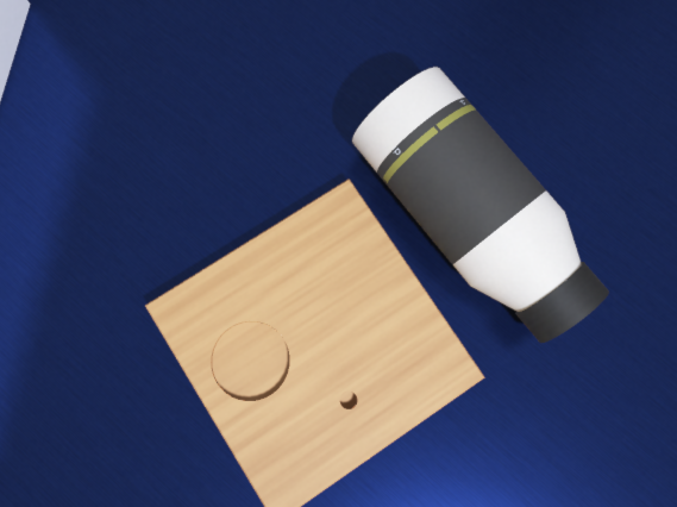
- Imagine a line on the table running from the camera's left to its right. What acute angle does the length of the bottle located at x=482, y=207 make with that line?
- 52°
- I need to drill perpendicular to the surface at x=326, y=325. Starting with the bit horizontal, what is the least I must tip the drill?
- 90°
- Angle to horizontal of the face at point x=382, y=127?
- 44°
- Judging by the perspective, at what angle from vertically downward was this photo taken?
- 11°
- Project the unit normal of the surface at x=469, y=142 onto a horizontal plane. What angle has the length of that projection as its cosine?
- 78°
